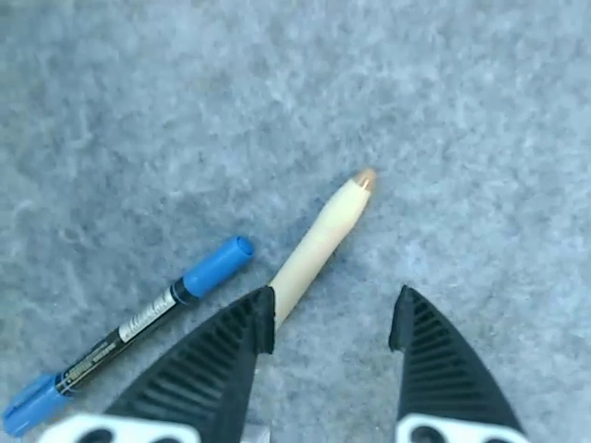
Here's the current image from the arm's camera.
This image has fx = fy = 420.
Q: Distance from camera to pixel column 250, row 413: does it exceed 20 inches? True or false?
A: False
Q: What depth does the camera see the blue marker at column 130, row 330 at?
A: 15.7 centimetres
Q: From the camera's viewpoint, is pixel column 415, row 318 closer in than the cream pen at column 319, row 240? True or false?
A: True
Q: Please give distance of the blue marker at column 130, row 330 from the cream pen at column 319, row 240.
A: 8.1 centimetres
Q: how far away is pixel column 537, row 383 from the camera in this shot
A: 14.1 centimetres
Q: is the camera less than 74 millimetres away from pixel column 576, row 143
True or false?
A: False
